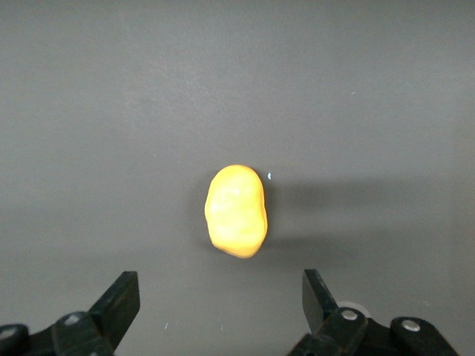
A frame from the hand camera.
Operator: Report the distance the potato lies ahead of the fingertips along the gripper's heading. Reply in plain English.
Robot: 11.1 cm from the fingertips.
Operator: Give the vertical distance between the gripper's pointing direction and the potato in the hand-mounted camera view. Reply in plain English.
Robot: Moving 2.4 cm up aligns it.
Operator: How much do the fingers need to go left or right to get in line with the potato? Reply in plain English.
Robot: 0.6 cm right to line up with the potato.
